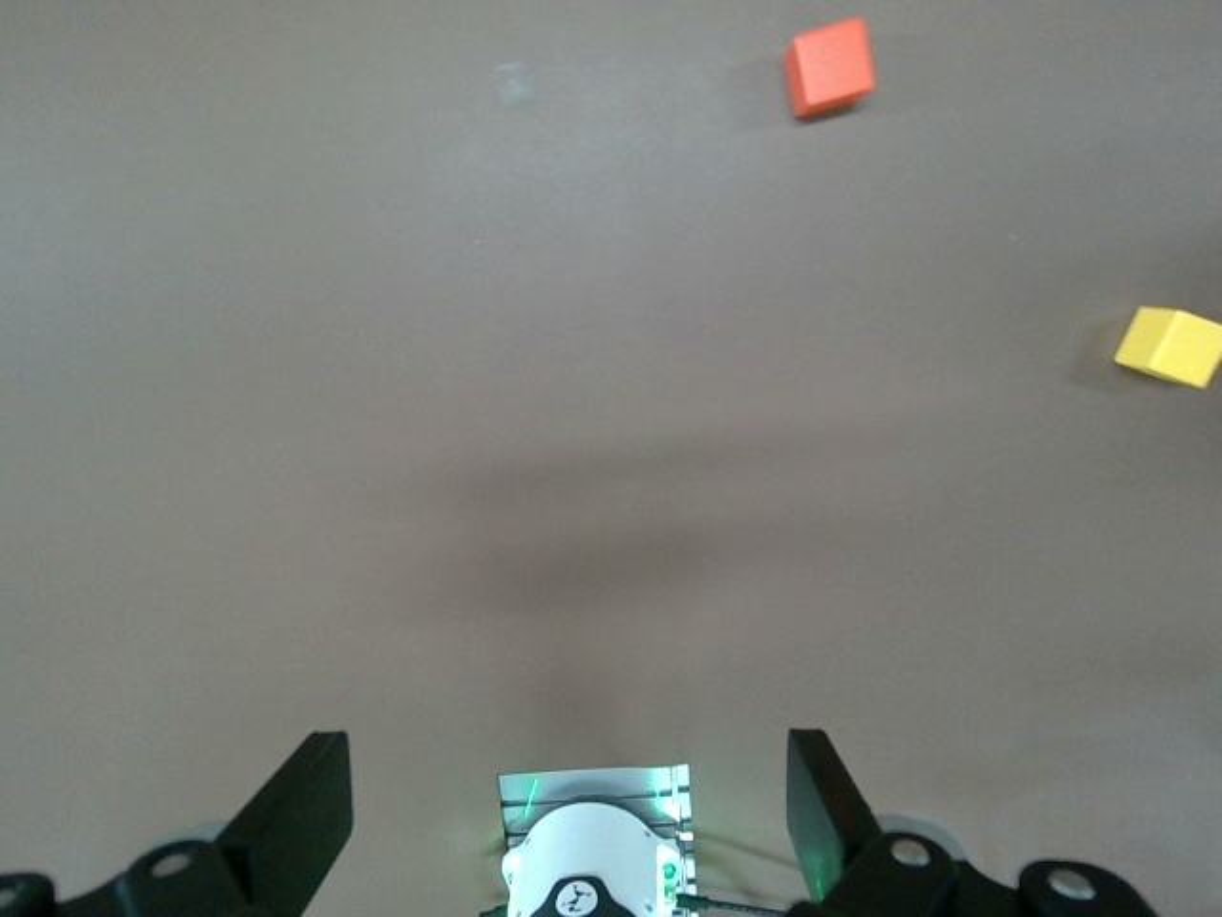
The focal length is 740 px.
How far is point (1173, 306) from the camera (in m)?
0.62
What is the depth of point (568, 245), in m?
0.62
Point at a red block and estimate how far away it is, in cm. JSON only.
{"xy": [829, 67], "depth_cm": 54.2}
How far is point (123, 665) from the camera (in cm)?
73.7
